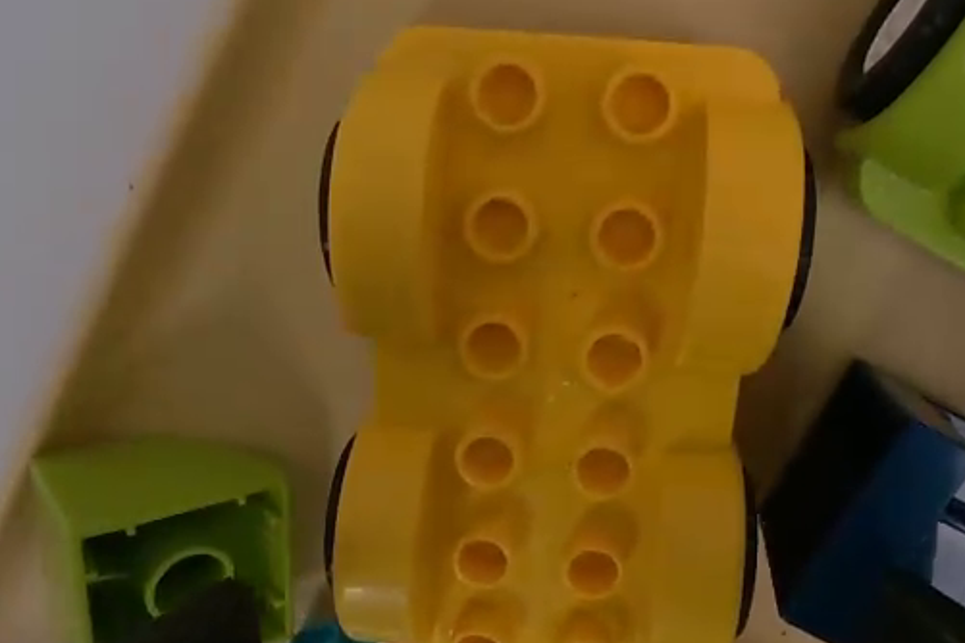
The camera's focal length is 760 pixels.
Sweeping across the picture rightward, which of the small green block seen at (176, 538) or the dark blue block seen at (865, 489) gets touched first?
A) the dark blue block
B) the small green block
B)
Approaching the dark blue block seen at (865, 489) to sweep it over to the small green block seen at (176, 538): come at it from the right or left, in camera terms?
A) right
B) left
A)
